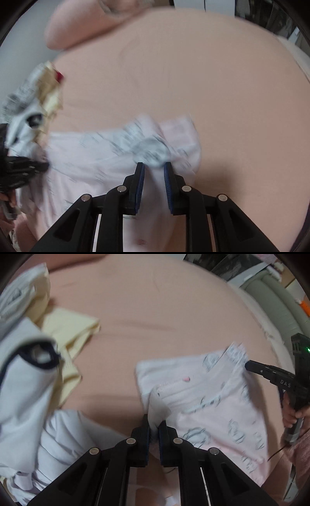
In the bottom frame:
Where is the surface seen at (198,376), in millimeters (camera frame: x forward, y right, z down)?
(198, 77, -12)

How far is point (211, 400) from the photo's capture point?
0.185 metres

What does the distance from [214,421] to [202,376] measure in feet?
0.265

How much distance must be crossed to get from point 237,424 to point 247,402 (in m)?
0.064

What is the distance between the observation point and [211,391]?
19.3 cm

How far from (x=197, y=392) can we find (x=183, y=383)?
28 mm

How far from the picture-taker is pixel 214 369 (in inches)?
8.35

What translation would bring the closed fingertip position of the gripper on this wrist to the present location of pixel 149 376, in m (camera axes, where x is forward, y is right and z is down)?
(0.043, -0.006, -0.046)

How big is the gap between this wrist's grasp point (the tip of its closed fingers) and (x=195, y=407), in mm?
79

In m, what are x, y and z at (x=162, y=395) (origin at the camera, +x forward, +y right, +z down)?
(0.170, 0.012, 0.016)

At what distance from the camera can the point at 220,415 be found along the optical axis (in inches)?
7.33

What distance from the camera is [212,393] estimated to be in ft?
0.624

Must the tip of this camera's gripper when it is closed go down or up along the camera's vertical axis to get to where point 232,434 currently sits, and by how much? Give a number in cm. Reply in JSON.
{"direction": "down", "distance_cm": 6.4}

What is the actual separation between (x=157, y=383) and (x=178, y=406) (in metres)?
0.046

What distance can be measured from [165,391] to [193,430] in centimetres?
7.4

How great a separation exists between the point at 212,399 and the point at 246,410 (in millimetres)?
117

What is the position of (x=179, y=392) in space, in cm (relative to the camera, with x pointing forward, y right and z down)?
(18.0, 3.9, 1.2)

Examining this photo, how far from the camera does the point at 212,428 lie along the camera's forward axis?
0.569 feet

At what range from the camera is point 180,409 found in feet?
0.557

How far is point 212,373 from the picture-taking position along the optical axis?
20.8 cm

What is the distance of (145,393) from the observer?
0.152m
